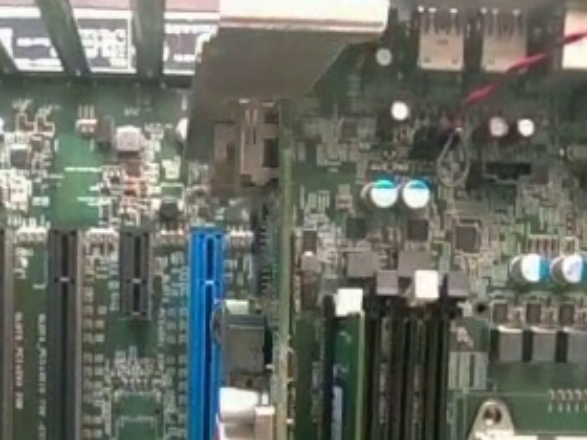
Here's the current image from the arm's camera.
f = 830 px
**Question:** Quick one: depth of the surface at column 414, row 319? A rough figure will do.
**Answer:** 0.24 meters.

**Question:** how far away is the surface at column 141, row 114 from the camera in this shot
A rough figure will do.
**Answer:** It's 0.24 meters away.

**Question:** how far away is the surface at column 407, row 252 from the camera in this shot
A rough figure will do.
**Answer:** The surface at column 407, row 252 sits about 0.25 meters away.

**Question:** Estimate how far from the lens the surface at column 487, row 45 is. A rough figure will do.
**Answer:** Roughly 0.25 meters from the viewpoint.

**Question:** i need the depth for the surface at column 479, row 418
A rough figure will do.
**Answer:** About 0.25 meters.

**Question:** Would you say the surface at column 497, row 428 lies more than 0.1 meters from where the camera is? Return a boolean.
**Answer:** true

